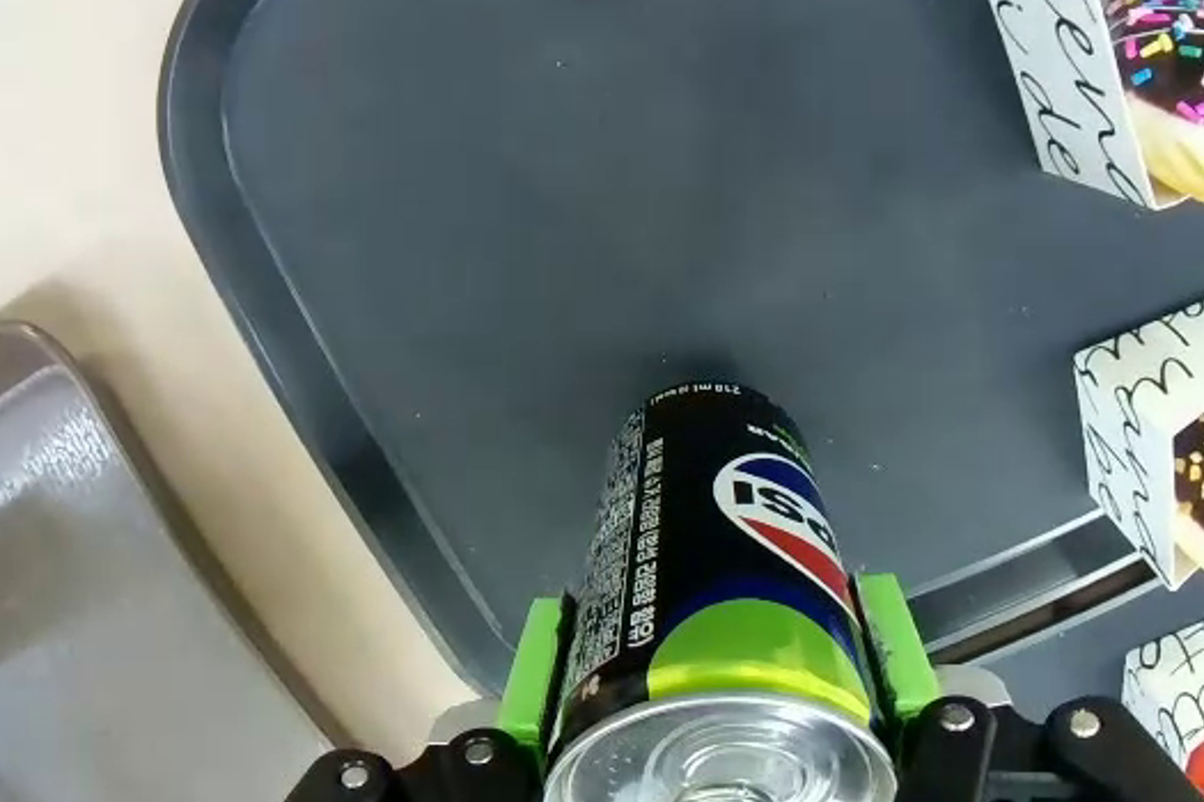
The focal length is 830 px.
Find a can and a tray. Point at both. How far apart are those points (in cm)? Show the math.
Can: at (718, 761), depth ≈ 10.4 cm
Tray: at (553, 129), depth ≈ 19.2 cm
Offset across the image ≈ 11.6 cm
Depth offset = 19.2 - 10.4 = 8.8 cm
Distance = √(offset across the image² + depth offset²) = √(11.6² + 8.8²) = 14.6 cm
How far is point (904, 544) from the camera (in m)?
0.24
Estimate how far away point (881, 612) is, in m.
0.13
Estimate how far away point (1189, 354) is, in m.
0.19
